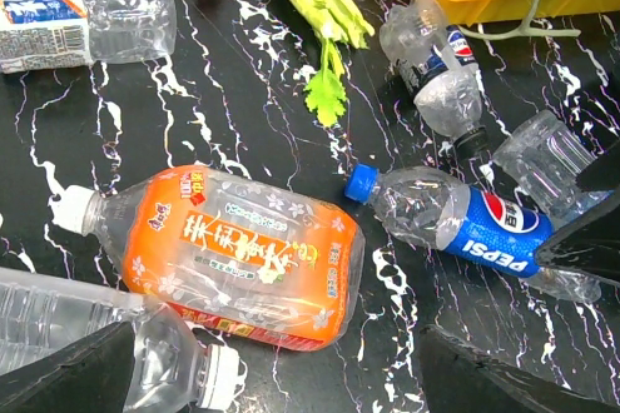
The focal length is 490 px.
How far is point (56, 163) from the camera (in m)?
0.372
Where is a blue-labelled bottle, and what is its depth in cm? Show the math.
Location: (430, 209)
Edge pixels: (466, 258), (490, 194)
Apparent size = √((490 - 466)² + (258 - 194)²) = 68 px
Physical size ≈ 5.5 cm
Depth = focal length · physical size / apparent size = 490 · 5.5 / 68 = 39.6 cm
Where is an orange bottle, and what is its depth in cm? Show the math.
Location: (254, 259)
Edge pixels: (185, 318), (229, 174)
Apparent size = √((229 - 185)² + (318 - 174)²) = 151 px
Physical size ≈ 9.9 cm
Depth = focal length · physical size / apparent size = 490 · 9.9 / 151 = 32.1 cm
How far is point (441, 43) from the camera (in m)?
0.432
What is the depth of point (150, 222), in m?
0.297
